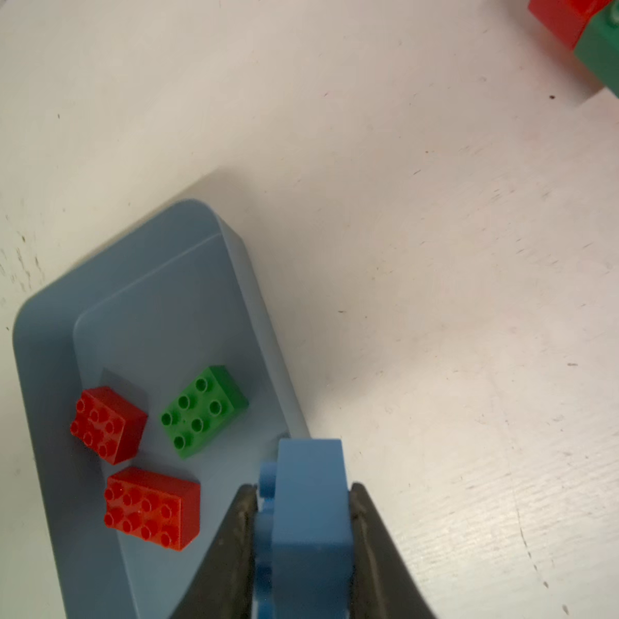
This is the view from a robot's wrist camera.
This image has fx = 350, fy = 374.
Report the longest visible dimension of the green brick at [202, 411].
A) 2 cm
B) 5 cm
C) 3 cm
B

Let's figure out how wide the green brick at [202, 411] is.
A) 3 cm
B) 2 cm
A

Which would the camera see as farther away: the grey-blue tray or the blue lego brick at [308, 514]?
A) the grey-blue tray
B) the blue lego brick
A

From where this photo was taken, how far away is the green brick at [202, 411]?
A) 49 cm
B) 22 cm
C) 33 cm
B

